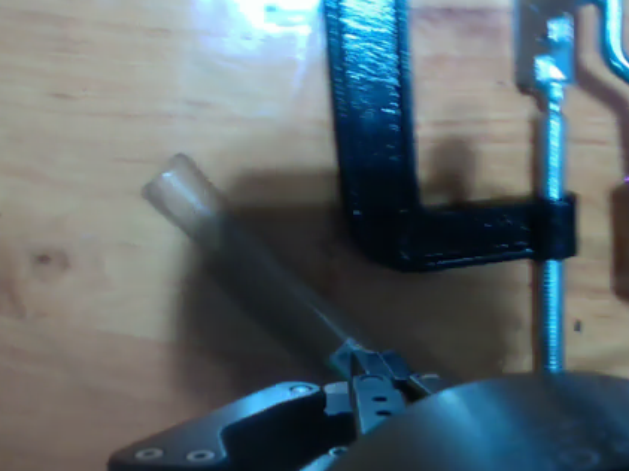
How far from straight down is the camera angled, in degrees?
15
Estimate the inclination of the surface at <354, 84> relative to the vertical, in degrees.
88
